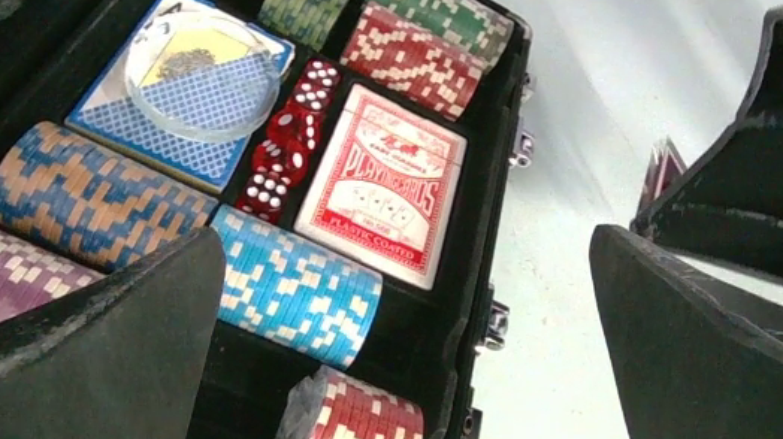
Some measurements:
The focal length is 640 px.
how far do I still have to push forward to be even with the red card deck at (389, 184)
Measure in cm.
9.9
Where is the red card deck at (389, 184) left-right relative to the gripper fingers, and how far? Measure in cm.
0.7 to the left
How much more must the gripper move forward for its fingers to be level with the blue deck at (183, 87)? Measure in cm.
11.4
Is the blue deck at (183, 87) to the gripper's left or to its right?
left
